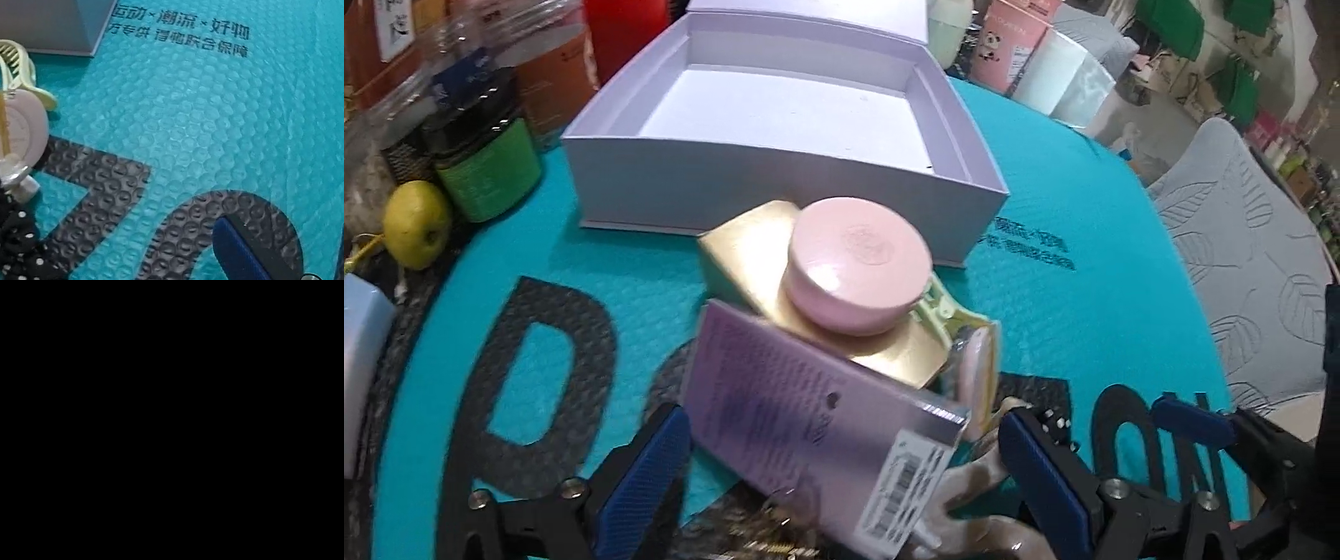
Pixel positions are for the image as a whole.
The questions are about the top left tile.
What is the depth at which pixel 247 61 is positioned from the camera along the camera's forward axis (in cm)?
20.2

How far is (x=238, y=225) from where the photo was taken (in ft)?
0.36

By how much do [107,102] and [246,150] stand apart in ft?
0.28

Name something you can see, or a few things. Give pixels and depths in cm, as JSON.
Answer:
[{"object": "round pink compact", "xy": [0, 131], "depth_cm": 14.5}, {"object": "black dotted scrunchie", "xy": [15, 249], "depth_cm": 11.1}, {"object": "pale green comb", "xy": [10, 65], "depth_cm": 18.7}]

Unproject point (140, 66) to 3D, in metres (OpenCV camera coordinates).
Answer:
(-0.020, -0.048, 0.200)

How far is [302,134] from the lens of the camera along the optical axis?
177 mm

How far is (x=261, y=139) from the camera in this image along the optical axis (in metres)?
0.18

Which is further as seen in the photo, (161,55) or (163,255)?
(161,55)

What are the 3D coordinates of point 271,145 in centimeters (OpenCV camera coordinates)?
(5.8, 0.4, 17.4)

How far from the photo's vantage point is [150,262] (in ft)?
0.47

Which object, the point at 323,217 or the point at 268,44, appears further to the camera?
the point at 268,44

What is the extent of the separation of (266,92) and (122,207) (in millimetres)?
112

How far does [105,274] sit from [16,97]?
0.337 feet

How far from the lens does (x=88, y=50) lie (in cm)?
20.3

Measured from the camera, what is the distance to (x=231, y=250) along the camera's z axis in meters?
0.11

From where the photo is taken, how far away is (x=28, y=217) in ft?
0.40

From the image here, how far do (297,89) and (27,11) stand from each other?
0.597 feet

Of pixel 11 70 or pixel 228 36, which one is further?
pixel 228 36
